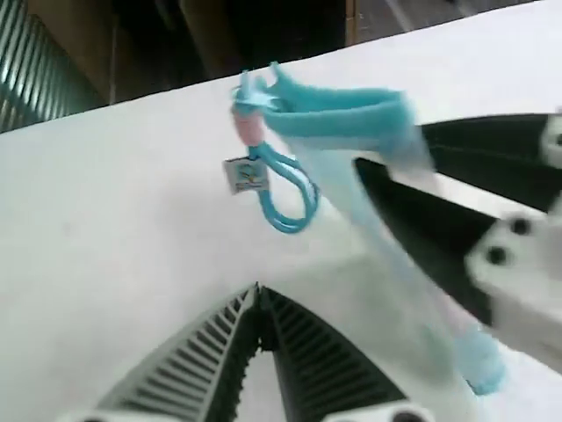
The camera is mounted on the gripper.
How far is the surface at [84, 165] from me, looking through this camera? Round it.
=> Estimated at 45 cm.
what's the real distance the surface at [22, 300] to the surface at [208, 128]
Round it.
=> It's about 25 cm.
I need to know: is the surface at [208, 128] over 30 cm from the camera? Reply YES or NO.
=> YES
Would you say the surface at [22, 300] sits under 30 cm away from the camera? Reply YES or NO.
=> NO
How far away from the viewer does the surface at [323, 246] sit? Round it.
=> That's 35 cm.
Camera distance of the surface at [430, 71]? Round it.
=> The surface at [430, 71] sits about 44 cm away.
